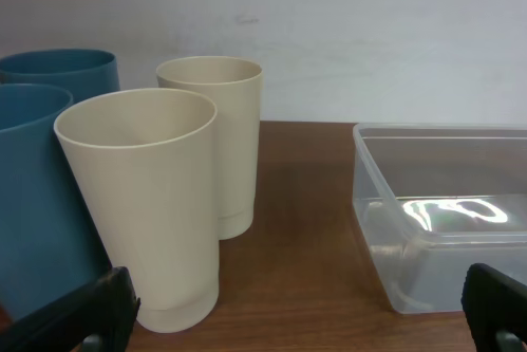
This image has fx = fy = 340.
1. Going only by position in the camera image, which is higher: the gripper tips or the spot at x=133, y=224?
the spot at x=133, y=224
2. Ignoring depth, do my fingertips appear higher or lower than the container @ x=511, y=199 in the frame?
lower
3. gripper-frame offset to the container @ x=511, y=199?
right: 10.8 inches / down: 6.6 inches / forward: 12.2 inches
